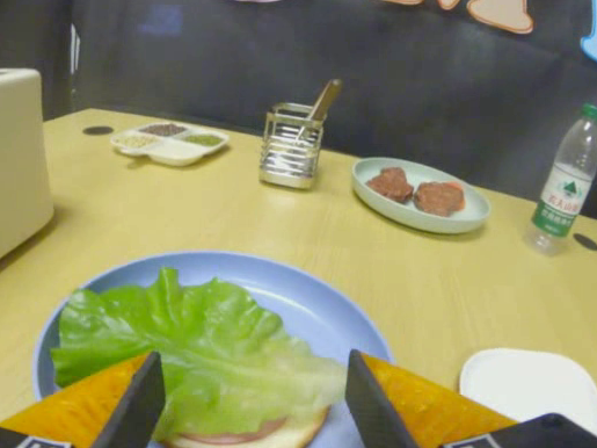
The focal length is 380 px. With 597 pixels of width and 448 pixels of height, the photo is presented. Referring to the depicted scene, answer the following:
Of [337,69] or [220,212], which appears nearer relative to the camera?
[220,212]

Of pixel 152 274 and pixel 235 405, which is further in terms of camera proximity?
pixel 152 274

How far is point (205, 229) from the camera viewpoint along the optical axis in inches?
15.50

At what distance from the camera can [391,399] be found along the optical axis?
0.109 meters

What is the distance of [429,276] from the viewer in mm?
366

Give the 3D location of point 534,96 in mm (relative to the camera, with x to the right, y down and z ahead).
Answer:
(512, -302, 655)

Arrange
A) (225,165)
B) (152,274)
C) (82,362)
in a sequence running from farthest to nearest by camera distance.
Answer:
(225,165)
(152,274)
(82,362)

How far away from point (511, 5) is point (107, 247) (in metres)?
0.874

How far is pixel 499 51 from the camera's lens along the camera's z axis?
24.86 inches

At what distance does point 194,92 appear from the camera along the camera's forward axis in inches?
31.37

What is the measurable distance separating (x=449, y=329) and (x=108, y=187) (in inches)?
17.00

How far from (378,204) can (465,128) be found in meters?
0.420

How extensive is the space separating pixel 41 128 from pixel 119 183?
0.624ft

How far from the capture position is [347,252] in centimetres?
39.0

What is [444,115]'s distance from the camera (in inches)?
28.47

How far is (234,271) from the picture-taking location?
0.291 m

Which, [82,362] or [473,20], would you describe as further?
[473,20]

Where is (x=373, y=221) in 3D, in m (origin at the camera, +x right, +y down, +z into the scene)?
(0.095, -0.004, 0.470)

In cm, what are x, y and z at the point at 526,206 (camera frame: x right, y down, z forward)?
(43.4, -3.6, 62.9)

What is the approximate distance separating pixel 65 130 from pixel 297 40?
518 millimetres

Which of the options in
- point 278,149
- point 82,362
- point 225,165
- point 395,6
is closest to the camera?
point 82,362

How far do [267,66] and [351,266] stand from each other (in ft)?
1.918

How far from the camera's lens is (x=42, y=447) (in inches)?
2.30
